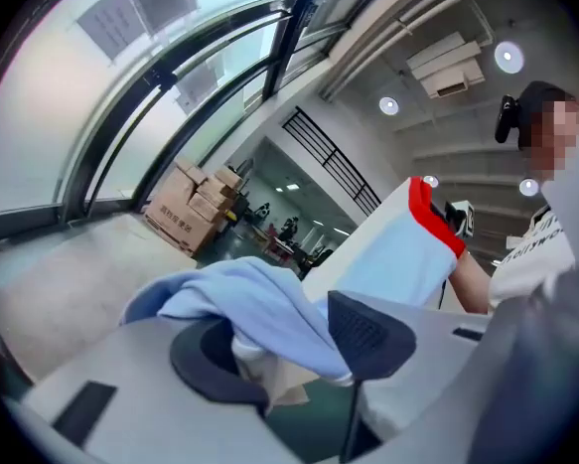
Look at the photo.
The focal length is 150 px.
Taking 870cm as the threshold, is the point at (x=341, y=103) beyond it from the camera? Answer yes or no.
No.
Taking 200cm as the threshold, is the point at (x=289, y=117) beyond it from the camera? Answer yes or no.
Yes.
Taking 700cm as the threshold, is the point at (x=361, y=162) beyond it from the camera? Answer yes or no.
No.
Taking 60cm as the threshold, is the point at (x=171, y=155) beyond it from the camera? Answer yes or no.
Yes.
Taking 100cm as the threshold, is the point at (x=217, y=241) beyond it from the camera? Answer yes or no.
Yes.
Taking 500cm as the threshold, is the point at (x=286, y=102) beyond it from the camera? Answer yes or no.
No.
